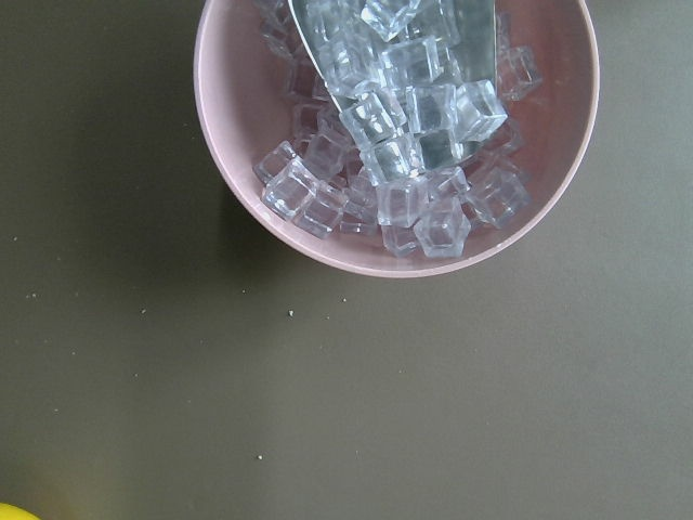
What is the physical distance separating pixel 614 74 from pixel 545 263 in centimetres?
14.0

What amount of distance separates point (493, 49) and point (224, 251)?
0.21m

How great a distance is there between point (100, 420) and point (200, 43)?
252mm

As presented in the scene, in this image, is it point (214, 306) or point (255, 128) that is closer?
point (255, 128)

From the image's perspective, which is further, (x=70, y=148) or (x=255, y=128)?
(x=70, y=148)

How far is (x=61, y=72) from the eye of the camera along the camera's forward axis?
1.100 feet

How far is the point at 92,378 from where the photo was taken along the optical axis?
1.103 feet

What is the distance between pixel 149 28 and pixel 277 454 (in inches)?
11.84

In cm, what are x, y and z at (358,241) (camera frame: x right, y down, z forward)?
(0.7, -1.0, 29.5)

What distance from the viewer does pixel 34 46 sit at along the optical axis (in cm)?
33.5

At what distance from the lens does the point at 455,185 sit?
0.27 m

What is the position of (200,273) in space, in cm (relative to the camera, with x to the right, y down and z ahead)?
(-9.9, 1.0, 33.8)

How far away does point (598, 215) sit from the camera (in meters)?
0.35

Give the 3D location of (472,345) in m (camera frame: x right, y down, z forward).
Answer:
(0.086, 0.059, 0.344)

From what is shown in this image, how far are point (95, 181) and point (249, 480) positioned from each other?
0.23 metres

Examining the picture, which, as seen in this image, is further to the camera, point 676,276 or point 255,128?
point 676,276

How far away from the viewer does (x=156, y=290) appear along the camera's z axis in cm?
33.8

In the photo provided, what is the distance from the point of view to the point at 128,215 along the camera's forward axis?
1.105 feet

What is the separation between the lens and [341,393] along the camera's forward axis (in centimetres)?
34.1

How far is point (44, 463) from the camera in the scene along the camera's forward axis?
0.34 m

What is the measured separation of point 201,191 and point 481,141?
185 millimetres
